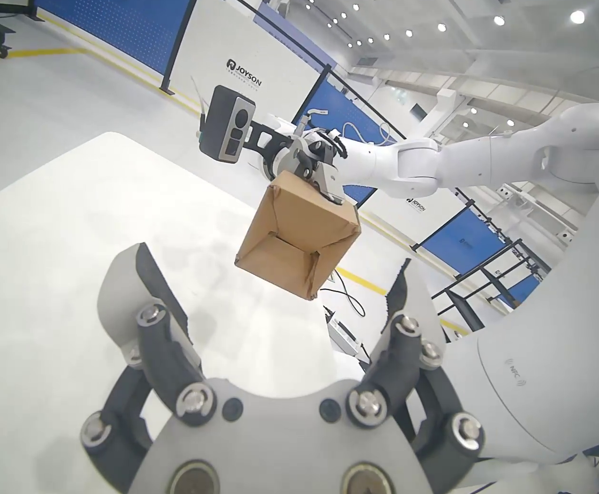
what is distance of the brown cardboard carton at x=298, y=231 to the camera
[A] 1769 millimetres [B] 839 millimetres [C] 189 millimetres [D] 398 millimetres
C

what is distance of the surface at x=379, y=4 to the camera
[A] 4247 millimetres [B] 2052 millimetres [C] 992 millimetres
A

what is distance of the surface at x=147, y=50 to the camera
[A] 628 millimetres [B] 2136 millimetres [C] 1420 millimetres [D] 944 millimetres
B

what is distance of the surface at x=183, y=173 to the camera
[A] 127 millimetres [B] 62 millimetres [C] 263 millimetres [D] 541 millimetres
D

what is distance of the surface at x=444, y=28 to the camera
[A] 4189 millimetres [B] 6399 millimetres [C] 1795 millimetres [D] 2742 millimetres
A

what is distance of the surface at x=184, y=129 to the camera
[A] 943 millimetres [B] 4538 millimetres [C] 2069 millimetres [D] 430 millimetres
C

